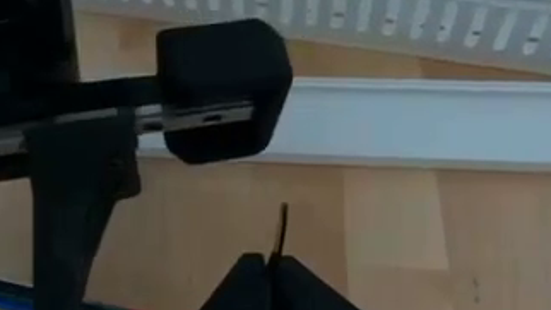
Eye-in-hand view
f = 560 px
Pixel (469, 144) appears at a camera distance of 27.4 centimeters.
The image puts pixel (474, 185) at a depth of 26.6 centimeters.
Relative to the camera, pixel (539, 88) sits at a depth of 29.3 centimeters.
